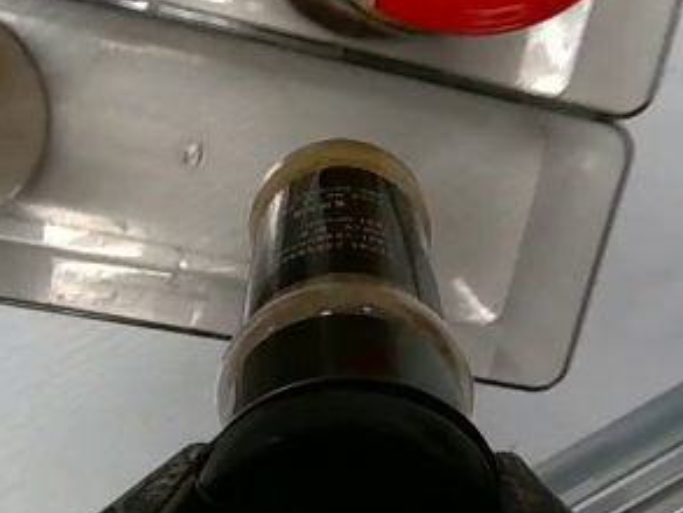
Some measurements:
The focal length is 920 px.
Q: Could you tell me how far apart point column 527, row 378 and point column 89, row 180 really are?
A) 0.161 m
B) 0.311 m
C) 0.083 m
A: A
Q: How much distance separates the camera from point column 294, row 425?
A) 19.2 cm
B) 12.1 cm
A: B
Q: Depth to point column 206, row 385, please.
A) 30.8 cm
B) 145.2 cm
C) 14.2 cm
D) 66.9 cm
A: A
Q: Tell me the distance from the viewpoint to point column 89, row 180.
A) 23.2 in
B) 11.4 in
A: B
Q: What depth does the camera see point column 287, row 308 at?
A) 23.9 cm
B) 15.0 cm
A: B
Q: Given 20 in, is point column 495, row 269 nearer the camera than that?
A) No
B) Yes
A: B
